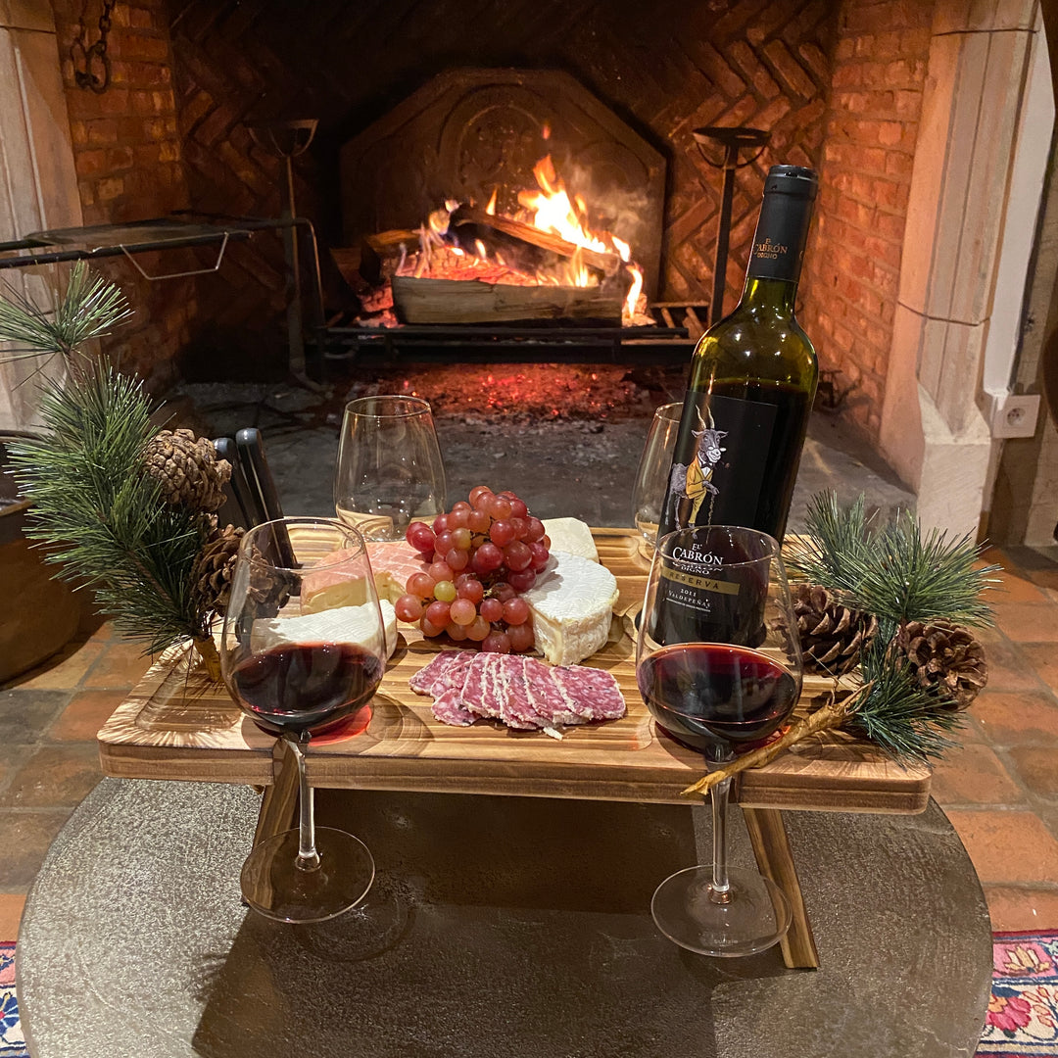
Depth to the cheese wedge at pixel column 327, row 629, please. 88.2 cm
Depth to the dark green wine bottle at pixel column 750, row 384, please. 102.2 cm
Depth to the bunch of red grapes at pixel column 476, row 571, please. 103.3 cm
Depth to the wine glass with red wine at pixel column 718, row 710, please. 86.6 cm
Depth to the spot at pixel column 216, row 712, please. 94.1 cm
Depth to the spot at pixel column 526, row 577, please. 104.2 cm
